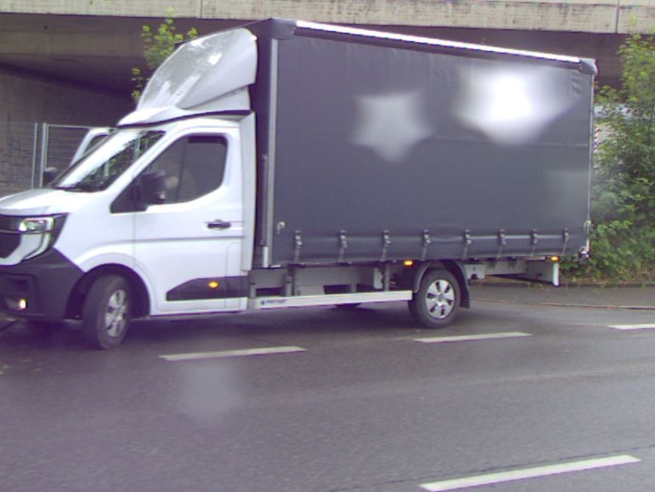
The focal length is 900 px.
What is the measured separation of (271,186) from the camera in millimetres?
9227

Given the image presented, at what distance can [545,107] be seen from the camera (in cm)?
1158

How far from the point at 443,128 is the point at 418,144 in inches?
16.4

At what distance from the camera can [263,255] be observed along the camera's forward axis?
9333 millimetres

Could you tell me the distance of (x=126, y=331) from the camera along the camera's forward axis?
8.65m

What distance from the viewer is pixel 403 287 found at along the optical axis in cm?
1060

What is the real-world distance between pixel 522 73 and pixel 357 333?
3913 mm

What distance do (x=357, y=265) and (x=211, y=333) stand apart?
2.27 metres

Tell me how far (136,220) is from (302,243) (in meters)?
1.93

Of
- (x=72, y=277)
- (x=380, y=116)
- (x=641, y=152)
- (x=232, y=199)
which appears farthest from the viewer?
(x=641, y=152)

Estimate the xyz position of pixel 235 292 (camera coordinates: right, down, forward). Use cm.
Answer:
(-97, 45, 926)

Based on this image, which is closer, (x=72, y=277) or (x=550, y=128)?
(x=72, y=277)

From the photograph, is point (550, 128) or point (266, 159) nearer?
point (266, 159)

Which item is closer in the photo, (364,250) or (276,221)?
(276,221)

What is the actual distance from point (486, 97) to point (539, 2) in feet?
58.2

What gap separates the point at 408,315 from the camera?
11117 millimetres

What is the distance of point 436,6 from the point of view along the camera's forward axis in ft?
90.0

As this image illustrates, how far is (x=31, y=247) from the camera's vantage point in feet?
26.6

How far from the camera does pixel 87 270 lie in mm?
8689

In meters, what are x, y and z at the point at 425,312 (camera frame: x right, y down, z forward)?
(1.12, 0.75, 10.83)

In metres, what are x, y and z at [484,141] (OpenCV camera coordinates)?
(1.85, -1.21, 10.96)

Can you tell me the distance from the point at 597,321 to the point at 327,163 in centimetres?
398

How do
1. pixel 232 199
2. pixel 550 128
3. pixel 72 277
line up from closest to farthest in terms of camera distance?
pixel 72 277 < pixel 232 199 < pixel 550 128
